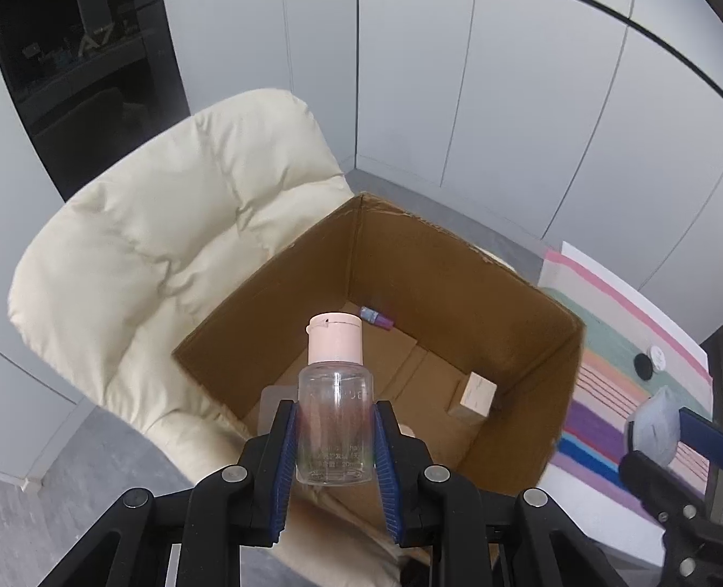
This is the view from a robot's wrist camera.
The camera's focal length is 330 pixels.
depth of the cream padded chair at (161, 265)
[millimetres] 364 mm
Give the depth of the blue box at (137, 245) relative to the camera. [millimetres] The camera can't see the blue box from here.
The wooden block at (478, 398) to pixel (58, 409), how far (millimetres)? 1086 mm
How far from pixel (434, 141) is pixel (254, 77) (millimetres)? 716 mm
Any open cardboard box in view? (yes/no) yes
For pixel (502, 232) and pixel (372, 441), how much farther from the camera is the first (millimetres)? 1170 mm
